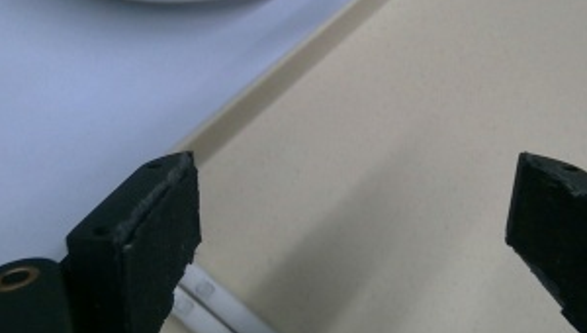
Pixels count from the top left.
<question>Out of the surface at [265, 75] and the surface at [243, 36], which is closer in?
1) the surface at [243, 36] 2) the surface at [265, 75]</question>
<answer>2</answer>
<question>How far is the surface at [341, 173] from where the picture was taken?
1) 0.11 m 2) 0.16 m 3) 0.24 m</question>
<answer>2</answer>
<question>Find the depth of the surface at [507, 104].
1) 0.18 m 2) 0.10 m 3) 0.34 m 4) 0.62 m</question>
<answer>1</answer>
<question>State how much farther from the camera the surface at [376, 65] is than the surface at [402, 306]. A rough figure will do.</question>
<answer>0.04 m</answer>
